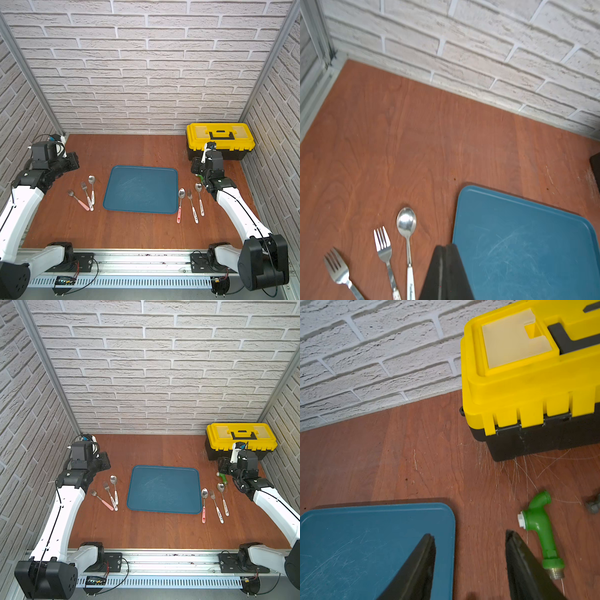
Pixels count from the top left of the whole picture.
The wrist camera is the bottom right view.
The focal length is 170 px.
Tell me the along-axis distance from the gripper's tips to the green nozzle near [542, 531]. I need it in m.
0.094 m.
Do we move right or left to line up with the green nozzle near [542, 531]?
Right.
